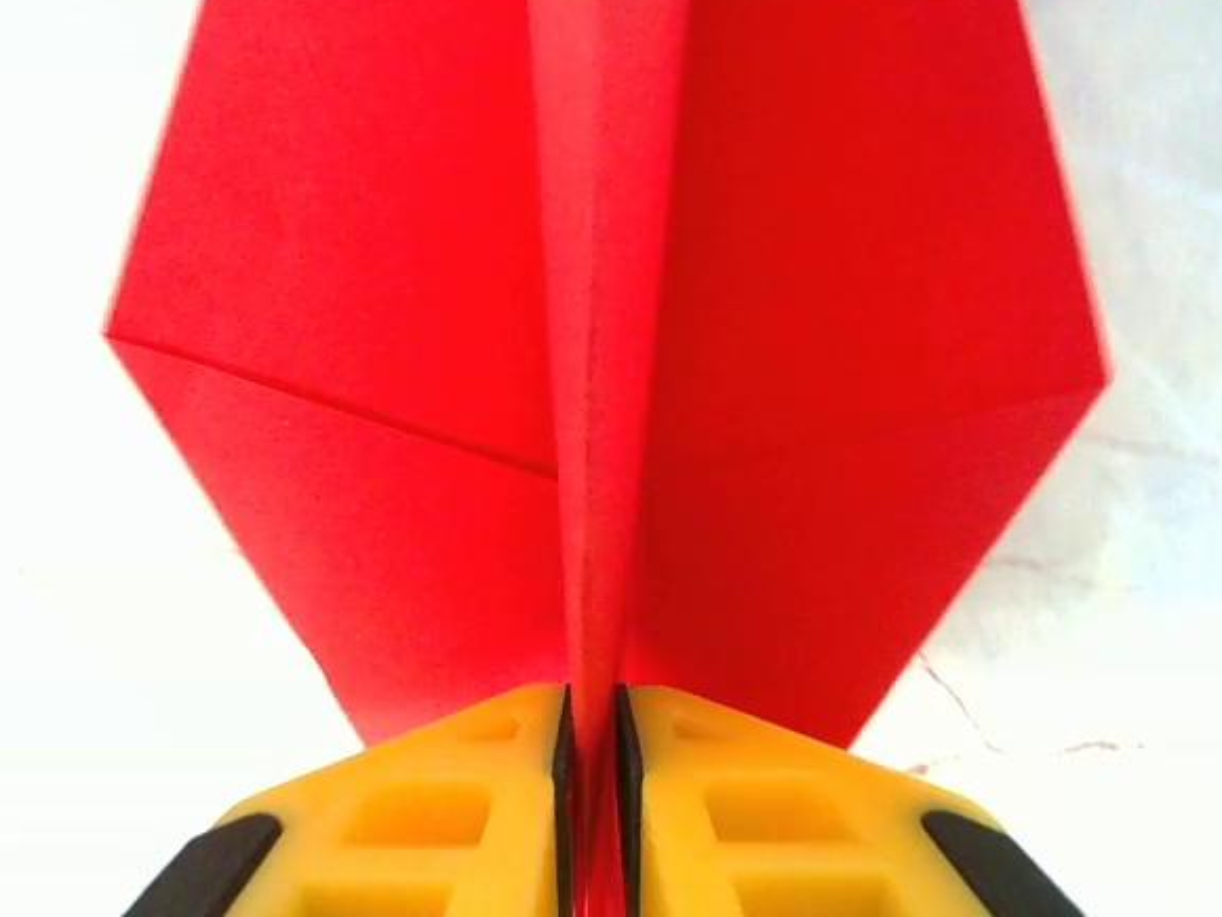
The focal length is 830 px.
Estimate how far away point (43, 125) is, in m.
0.10
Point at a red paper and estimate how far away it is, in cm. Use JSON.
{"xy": [500, 458], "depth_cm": 10.4}
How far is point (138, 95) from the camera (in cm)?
10.1
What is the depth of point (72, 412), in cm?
11.2
